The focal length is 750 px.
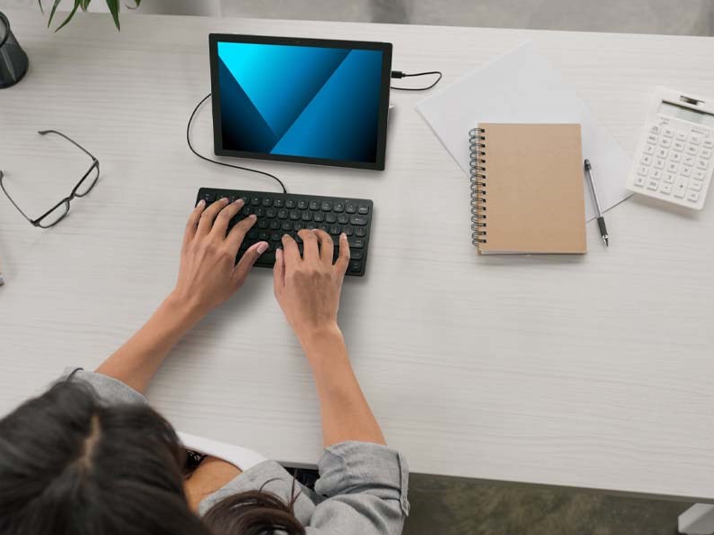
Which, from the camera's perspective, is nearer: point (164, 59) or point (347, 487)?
point (347, 487)

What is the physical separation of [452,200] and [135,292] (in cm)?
47

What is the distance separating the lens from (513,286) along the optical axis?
3.42 feet

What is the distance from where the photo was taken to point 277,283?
3.34ft

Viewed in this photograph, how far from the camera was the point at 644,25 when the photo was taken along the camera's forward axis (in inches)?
81.8

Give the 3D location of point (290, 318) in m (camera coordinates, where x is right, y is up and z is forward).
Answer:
(-0.09, -0.07, 1.00)

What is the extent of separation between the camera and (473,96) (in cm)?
115

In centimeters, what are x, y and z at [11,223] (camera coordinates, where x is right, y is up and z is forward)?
(-51, 7, 109)

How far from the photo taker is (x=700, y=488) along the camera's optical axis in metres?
0.94

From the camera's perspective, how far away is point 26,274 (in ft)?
3.47

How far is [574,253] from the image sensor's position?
1056 millimetres

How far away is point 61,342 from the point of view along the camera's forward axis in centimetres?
102

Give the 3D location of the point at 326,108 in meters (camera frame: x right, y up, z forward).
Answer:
(-0.04, 0.23, 1.07)

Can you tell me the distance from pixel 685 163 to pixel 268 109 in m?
0.60

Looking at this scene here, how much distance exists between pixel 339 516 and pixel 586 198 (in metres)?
0.57

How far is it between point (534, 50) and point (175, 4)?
64 cm

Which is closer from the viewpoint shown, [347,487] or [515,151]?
[347,487]

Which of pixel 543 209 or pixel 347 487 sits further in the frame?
pixel 543 209

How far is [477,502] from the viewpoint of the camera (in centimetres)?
161

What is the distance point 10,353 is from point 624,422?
820 millimetres

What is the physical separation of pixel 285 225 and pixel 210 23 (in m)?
0.39
